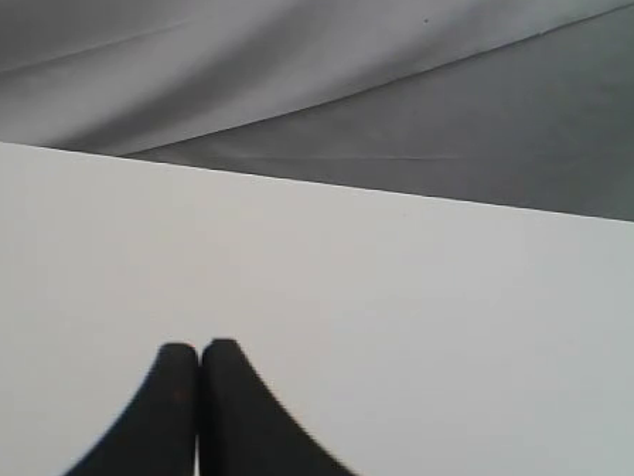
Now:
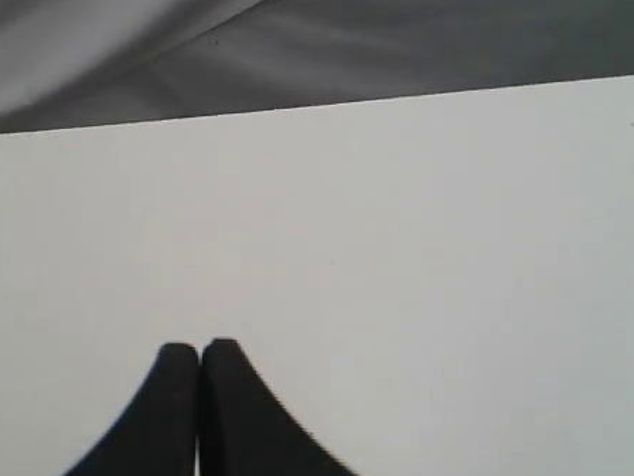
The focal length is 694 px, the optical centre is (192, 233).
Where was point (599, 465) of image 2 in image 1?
[340, 352]
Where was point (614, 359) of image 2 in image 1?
[363, 307]
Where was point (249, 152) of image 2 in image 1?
[141, 176]
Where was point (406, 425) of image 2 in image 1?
[218, 320]
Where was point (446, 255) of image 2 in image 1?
[268, 247]
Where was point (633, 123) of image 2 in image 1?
[405, 208]
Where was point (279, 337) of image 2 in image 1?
[138, 268]
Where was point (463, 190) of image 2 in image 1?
[288, 219]
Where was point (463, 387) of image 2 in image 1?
[262, 307]
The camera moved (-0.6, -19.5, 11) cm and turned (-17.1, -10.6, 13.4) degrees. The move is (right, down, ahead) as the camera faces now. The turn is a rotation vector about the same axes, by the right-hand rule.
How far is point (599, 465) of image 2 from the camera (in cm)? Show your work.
Same point in image 1: (340, 352)
Lens distortion: small
With the camera's turn undone = (340, 352) rotated by (17.1, 10.6, -13.4) degrees = (482, 90)
Shift in y = 90 − 465 = -375 px
Pixels from centre = 90 − 233 = -143 px
Depth = (focal length × move down − pixels from centre × move ahead) ÷ shift = (694 × (-19.5) − (-143) × 11) ÷ (-375) = (-13533 − (-1573)) ÷ (-375) = -11960 ÷ (-375) = 31.9 cm
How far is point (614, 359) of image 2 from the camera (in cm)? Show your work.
Same point in image 1: (363, 307)
Lens distortion: small
With the camera's turn undone = (363, 307) rotated by (17.1, 10.6, -13.4) degrees = (501, 35)
Shift in y = 35 − 359 = -324 px
Pixels from centre = 35 − 233 = -198 px
Depth = (focal length × move down − pixels from centre × move ahead) ÷ shift = (694 × (-19.5) − (-198) × 11) ÷ (-324) = (-13533 − (-2178)) ÷ (-324) = -11355 ÷ (-324) = 35.0 cm
